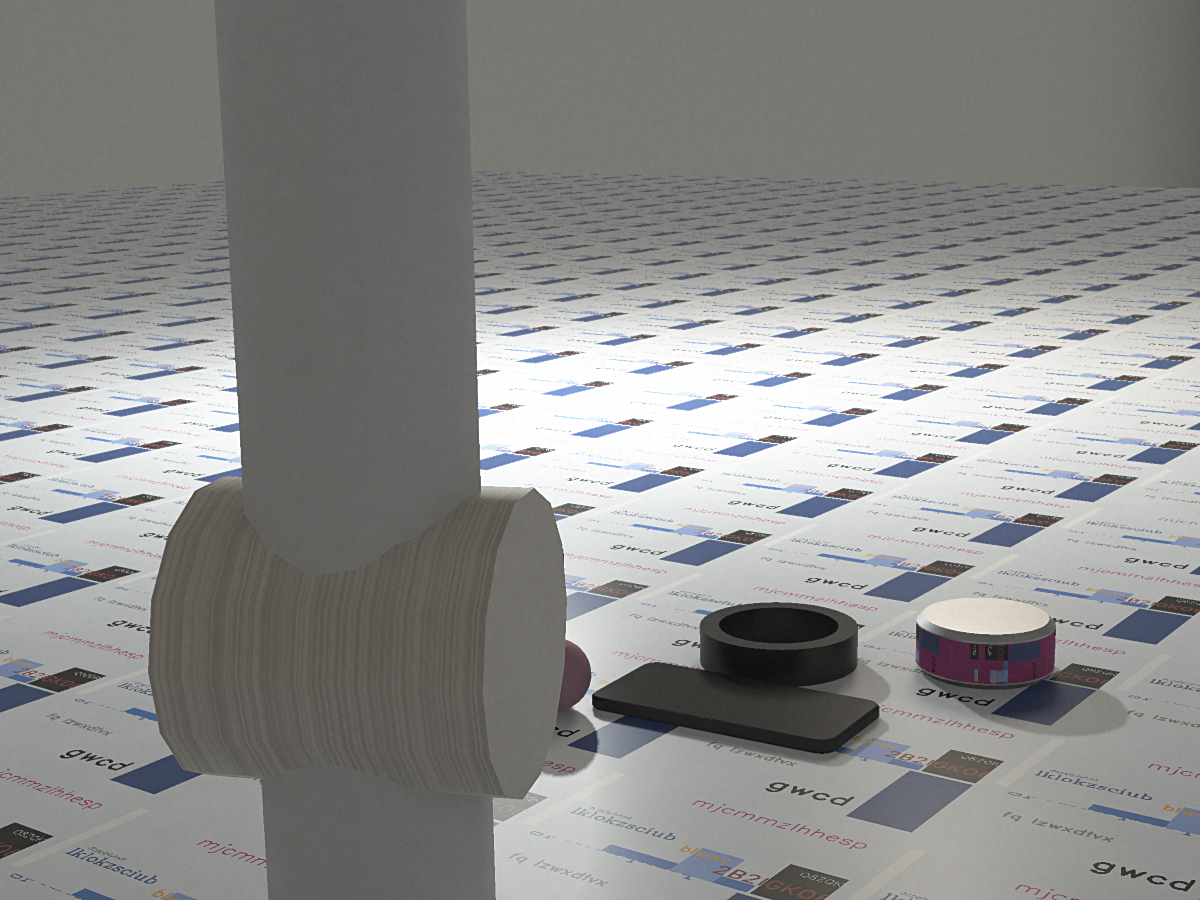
A string stretched from the can at (985,643) to the surface at (64,691) would measure 0.566 m.
Measured from the camera, the surface at (64,691) is 1.116 m away.
From the lens, the phone at (738,707) is about 1.044 m away.
In the comparison between the surface at (228,468) and the can at (985,643), the closer to the camera is the can at (985,643).
